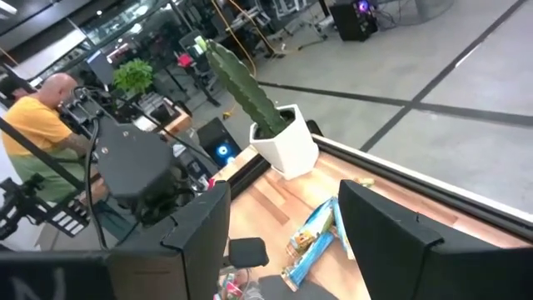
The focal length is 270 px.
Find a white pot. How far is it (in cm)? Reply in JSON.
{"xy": [289, 150], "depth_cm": 62.8}
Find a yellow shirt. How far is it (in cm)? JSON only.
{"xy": [34, 119], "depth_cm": 163.2}
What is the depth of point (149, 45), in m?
4.426
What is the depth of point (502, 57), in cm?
185.5
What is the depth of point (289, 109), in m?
0.664
